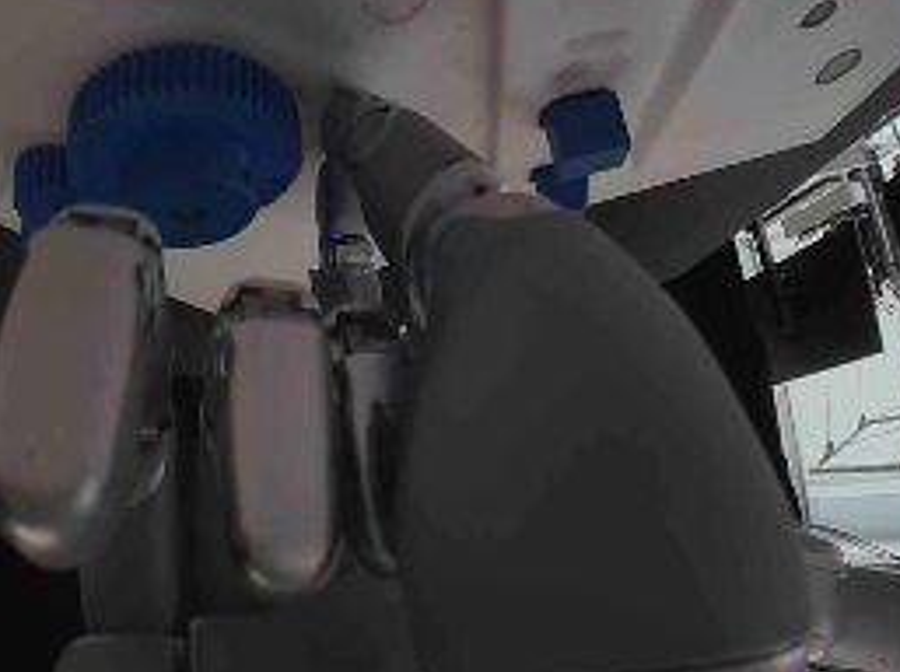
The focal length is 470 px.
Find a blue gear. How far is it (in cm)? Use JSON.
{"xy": [183, 145], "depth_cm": 9.4}
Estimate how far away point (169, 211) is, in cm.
10.4
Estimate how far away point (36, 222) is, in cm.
9.5
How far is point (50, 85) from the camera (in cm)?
8.1
